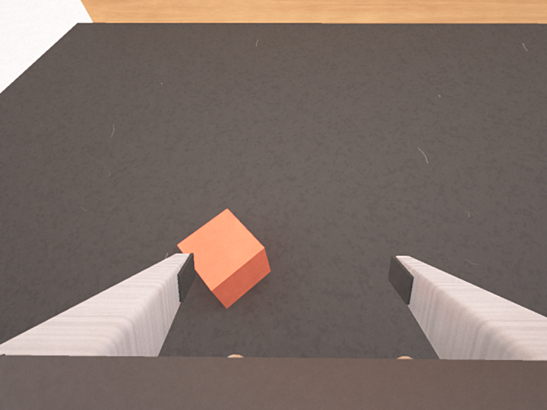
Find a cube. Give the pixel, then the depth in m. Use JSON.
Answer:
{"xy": [226, 257], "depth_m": 0.226}

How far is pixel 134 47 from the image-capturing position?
0.522m

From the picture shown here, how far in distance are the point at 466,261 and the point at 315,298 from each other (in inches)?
5.38

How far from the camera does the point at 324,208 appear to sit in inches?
11.87

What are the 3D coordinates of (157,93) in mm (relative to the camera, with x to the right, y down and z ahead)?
(-172, -166, 438)

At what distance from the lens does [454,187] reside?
301 millimetres

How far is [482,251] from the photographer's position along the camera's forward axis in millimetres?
262

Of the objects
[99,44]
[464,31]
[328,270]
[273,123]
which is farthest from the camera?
[99,44]

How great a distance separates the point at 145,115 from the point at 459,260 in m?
0.413

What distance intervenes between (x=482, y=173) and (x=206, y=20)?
0.571 m

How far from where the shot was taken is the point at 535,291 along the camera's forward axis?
0.240 meters

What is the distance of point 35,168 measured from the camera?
1.227ft

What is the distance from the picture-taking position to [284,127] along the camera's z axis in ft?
1.225

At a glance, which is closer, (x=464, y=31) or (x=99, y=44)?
(x=464, y=31)

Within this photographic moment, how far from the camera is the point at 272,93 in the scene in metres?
0.413

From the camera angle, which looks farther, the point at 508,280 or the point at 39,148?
the point at 39,148

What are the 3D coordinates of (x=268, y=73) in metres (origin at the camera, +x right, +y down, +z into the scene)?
(-0.007, -0.197, 0.441)

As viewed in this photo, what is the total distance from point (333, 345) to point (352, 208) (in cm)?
13.0
